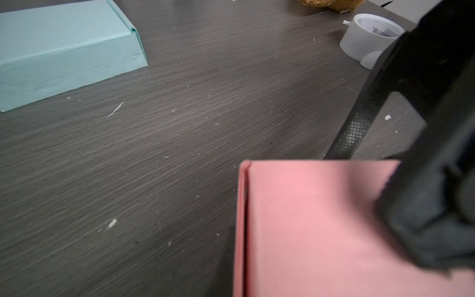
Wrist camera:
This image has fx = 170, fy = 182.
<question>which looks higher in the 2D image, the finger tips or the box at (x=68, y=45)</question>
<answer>The box at (x=68, y=45) is higher in the 2D image.</answer>
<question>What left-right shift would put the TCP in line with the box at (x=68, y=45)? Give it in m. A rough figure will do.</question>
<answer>0.18 m to the left, more or less.</answer>
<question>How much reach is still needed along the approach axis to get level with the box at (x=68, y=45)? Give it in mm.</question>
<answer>Approx. 135 mm.</answer>
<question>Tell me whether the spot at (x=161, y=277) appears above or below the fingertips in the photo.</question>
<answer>In the photo, the spot at (x=161, y=277) is below the fingertips.</answer>
